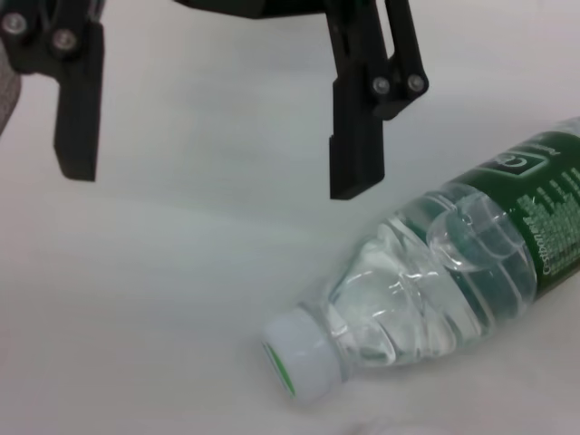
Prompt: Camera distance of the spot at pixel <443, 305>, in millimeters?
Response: ~204 millimeters

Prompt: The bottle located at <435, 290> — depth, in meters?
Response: ~0.203 meters

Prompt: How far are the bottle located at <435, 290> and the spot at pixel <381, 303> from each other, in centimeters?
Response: ~2.0 centimeters

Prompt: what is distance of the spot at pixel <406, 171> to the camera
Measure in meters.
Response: ~0.283 meters

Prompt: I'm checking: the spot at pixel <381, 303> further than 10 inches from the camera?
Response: no

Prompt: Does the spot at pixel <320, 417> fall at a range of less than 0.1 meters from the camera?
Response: no

